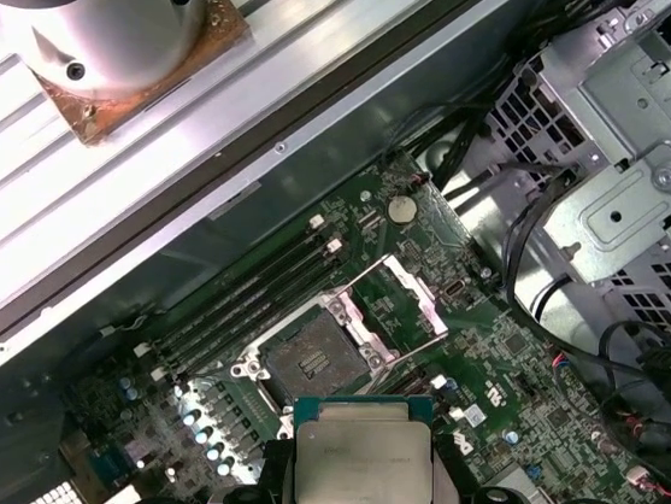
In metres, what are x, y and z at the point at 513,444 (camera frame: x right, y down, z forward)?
(0.122, 0.131, 0.320)

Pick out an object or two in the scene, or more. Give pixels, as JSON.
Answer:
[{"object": "cpu cover", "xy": [417, 298]}]

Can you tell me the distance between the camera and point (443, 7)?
20.0 cm

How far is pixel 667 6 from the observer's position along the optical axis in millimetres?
229

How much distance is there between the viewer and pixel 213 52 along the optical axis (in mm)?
367

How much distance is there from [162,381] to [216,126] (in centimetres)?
19.1

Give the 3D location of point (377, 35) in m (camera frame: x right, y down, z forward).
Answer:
(0.032, -0.164, 0.368)

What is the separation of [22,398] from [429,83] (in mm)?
279

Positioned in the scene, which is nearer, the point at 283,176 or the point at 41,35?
the point at 283,176

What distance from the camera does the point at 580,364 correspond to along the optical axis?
1.124 feet

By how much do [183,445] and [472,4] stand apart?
31.4 centimetres

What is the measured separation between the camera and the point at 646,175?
0.26 meters

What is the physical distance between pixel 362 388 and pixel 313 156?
0.564 ft

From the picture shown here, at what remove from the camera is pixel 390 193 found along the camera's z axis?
343 mm

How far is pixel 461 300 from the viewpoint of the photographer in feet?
1.10

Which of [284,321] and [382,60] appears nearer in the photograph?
[382,60]

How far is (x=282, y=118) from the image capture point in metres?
0.20

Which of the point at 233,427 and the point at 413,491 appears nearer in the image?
the point at 413,491
